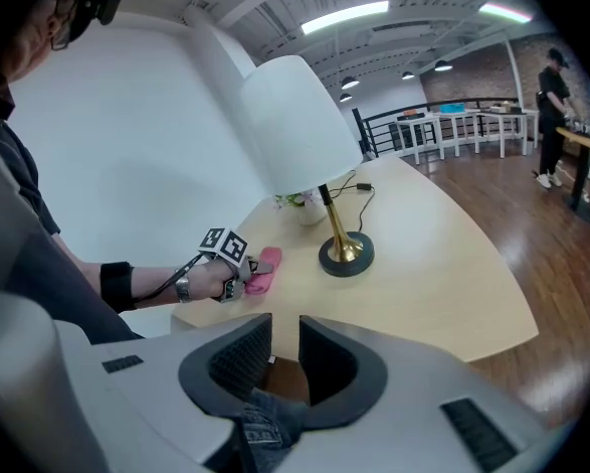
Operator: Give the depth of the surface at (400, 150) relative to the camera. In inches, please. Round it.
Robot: 111
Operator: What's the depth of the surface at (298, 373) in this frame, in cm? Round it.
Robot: 20
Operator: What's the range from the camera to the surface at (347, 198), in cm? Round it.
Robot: 59
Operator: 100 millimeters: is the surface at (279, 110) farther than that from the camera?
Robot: Yep
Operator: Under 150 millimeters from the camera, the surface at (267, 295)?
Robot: Nope
